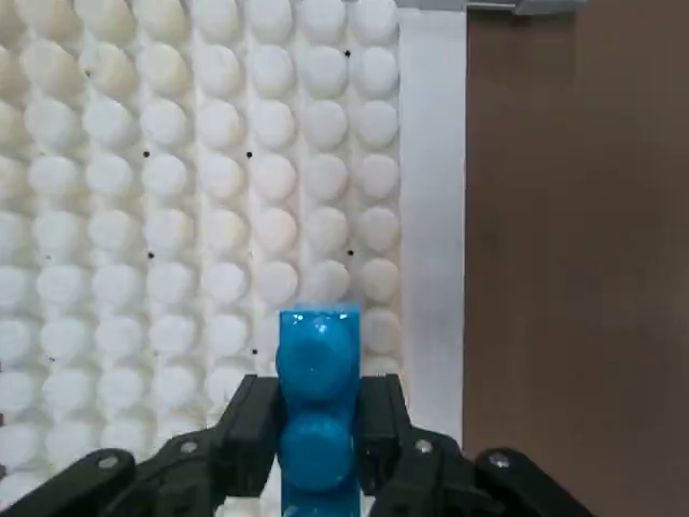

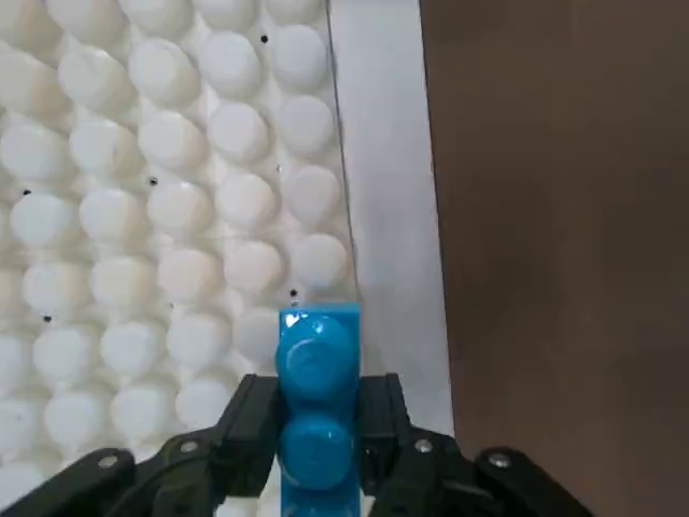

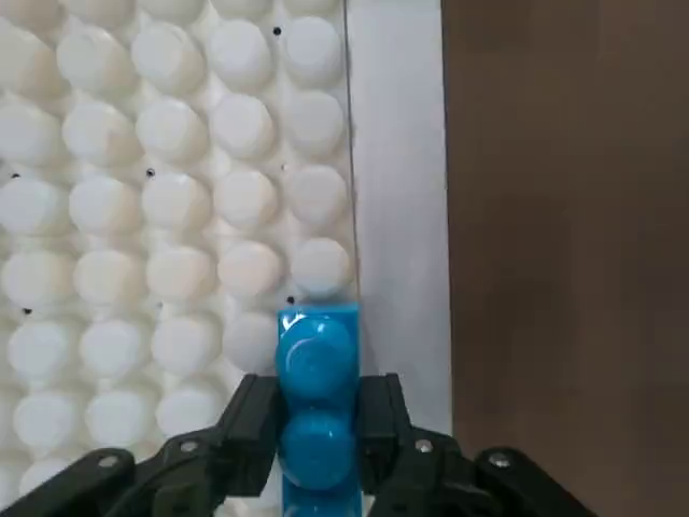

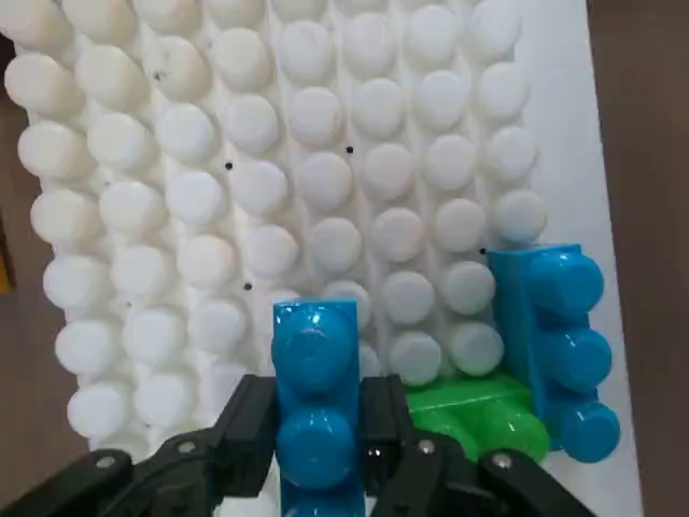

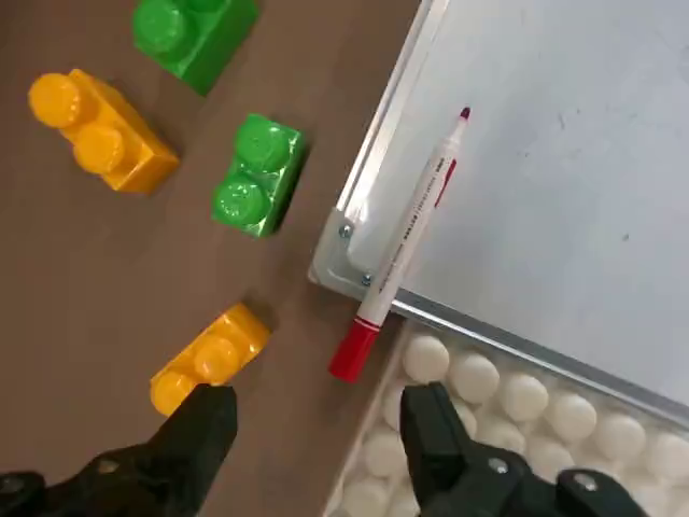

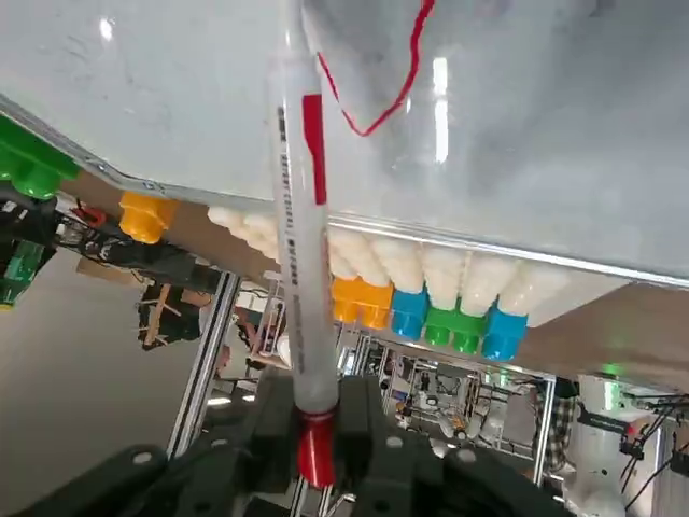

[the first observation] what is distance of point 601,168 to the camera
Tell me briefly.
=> Close to 29.7 centimetres.
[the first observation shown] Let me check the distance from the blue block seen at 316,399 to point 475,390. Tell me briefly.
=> Around 20.5 centimetres.
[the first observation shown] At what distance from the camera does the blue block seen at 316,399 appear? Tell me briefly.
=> Roughly 13.0 centimetres from the viewpoint.
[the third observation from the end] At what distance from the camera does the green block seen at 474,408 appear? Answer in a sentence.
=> The camera is 18.7 centimetres from the green block seen at 474,408.
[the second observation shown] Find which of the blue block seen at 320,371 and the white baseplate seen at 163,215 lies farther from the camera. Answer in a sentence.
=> The white baseplate is the farther one.
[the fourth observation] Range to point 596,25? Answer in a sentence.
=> It's roughly 23.6 centimetres from the lens.
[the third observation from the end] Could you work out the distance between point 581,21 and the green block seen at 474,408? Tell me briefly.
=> Roughly 21.5 centimetres.
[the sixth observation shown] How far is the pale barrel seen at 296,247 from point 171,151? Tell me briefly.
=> Around 16.2 centimetres, point to point.
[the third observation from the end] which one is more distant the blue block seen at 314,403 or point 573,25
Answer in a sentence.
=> The more distant is point 573,25.
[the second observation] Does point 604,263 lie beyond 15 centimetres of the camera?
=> yes
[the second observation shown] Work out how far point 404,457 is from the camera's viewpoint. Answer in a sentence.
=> Its depth is about 9.7 centimetres.
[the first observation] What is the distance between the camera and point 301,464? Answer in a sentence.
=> That's 12.6 centimetres.
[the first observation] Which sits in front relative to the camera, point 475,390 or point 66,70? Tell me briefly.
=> Point 66,70, by the look of it.
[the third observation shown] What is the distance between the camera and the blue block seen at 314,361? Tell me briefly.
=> About 13.4 centimetres from the camera.
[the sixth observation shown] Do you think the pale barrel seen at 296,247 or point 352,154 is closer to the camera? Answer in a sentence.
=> The pale barrel seen at 296,247 is closer.
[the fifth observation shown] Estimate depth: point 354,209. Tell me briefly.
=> 24.0 centimetres from the camera.
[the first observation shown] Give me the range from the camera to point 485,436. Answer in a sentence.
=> The depth is 30.6 centimetres.
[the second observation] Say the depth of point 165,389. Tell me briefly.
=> Roughly 20.2 centimetres.
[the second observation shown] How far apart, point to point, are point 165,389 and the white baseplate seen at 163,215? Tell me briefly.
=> Straight line: 8.4 centimetres.
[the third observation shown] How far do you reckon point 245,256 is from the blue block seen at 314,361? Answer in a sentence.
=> It comes to 6.8 centimetres.
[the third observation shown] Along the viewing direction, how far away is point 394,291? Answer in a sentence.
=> I'd say 20.4 centimetres.
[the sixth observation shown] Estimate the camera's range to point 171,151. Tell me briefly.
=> 22.9 centimetres or so.
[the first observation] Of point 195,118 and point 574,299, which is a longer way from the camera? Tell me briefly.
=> Point 574,299.
